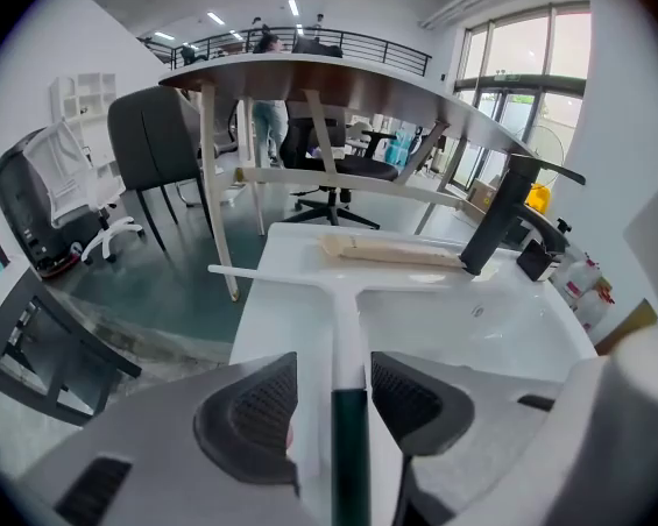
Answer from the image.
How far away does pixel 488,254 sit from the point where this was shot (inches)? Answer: 7.8in
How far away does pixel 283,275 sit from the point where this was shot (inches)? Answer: 6.8in
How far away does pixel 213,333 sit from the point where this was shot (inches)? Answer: 21.6in
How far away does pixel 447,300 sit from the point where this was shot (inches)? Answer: 7.6in
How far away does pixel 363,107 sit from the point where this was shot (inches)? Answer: 24.0in
